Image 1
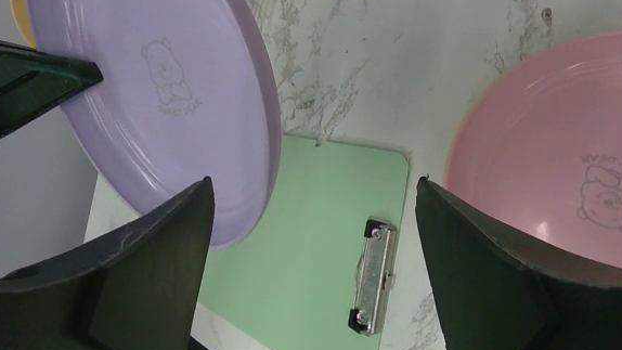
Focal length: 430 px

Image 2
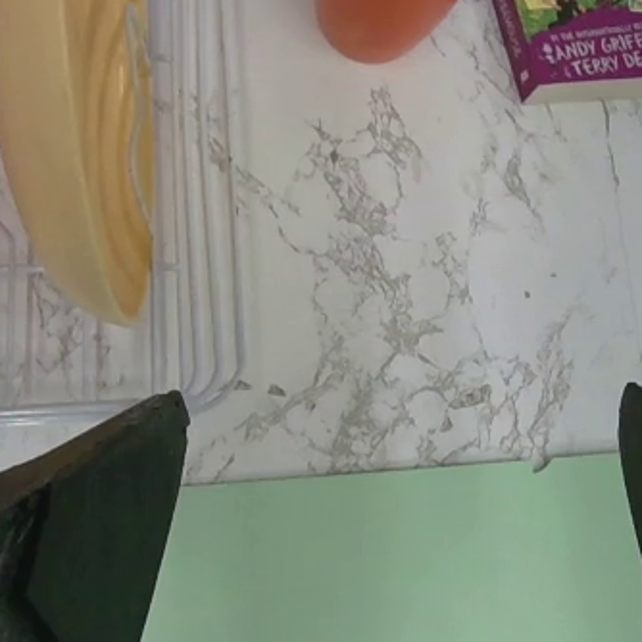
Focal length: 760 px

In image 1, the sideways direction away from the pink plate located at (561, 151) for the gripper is left.
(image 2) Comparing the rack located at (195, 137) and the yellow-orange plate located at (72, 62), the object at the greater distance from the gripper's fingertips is the rack.
